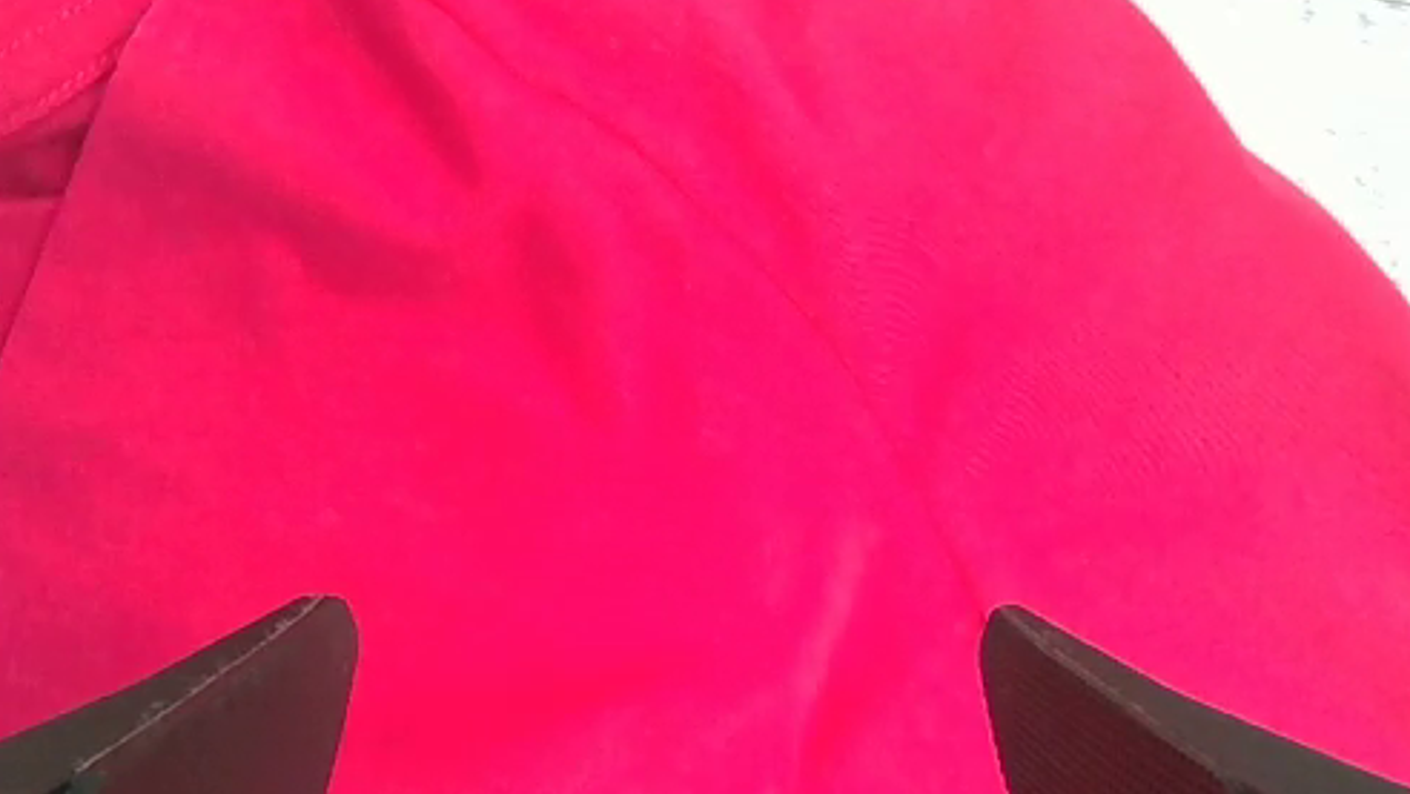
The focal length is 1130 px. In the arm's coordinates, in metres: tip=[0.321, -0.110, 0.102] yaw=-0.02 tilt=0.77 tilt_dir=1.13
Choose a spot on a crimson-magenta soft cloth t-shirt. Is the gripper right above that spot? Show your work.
Crimson-magenta soft cloth t-shirt: pixel (629, 242)
Spot straight below the gripper: (519, 518)
Offset right in the picture ≈ 0.021 m
Offset up in the picture ≈ 0.052 m
Picture right, in the arm's axes = (cos(yaw), sin(yaw)) = (cos(-0.02), sin(-0.02)) = (1.000, -0.020)
Picture up, in the arm's axes = (-sin(yaw), cos(yaw)) = (0.020, 1.000)
Move = offset right × picture right + offset up × picture up = 0.021 × (1.000, -0.020) + 0.052 × (0.020, 1.000) = (0.022, 0.052) m
Goal = tip + move = (0.321, -0.110) + (0.022, 0.052) = (0.343, -0.058) m
Distance to move = √(0.022² + 0.052²) = 0.056 m
Lined up (within 0.02 m)? 0.056 ≥ 0.02, so no
